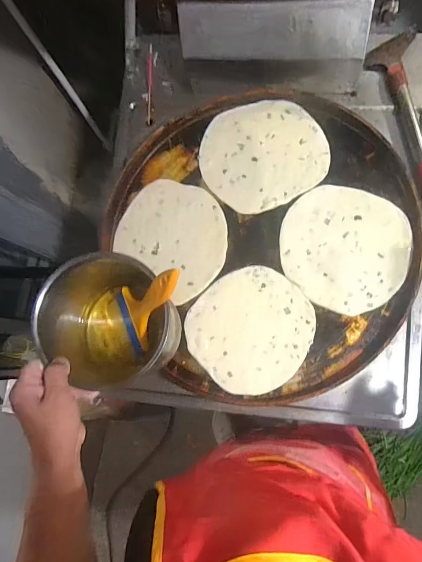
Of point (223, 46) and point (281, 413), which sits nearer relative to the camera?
point (281, 413)

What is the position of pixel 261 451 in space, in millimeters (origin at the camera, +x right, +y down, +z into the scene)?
(72, 244, 436)

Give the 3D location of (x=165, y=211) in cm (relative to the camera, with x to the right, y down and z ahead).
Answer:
(-7.9, -12.1, 67.5)

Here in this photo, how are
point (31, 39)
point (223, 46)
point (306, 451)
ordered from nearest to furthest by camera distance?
point (306, 451)
point (223, 46)
point (31, 39)

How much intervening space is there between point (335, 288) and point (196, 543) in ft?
1.503

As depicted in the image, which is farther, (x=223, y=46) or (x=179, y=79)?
(x=179, y=79)

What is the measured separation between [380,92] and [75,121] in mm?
917

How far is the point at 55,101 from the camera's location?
3.718 feet

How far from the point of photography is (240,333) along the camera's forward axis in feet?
1.949

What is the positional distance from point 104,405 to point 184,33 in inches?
40.69

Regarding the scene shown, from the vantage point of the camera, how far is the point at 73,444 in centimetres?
34.4

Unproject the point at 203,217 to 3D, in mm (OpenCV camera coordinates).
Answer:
(-9, -110, 659)

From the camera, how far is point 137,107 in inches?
30.38

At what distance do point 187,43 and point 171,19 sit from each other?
0.054 m

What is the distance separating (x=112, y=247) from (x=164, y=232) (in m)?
0.101

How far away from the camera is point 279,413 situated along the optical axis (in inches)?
21.72

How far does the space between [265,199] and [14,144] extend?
2.568 ft

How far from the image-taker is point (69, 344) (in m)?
0.472

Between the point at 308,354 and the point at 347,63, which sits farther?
the point at 347,63

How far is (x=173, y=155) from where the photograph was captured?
0.698 meters

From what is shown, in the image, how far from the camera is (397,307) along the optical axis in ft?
1.759

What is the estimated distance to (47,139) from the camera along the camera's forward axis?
113.8cm

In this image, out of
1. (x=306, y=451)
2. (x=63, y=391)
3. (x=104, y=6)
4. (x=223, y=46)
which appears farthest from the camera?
(x=104, y=6)
